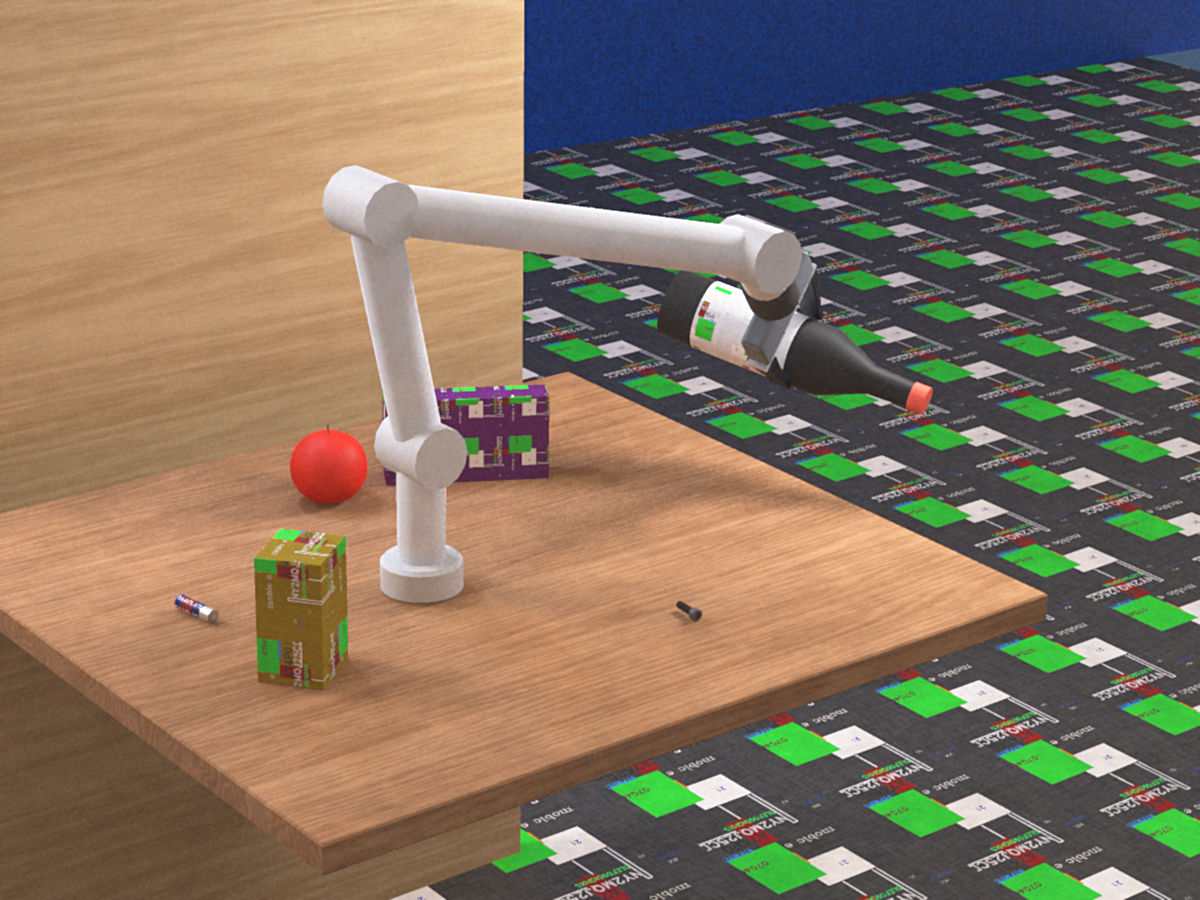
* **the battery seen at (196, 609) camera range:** 2.76m
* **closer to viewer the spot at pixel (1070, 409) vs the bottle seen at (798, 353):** The bottle seen at (798, 353)
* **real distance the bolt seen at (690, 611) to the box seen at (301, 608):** 0.40m
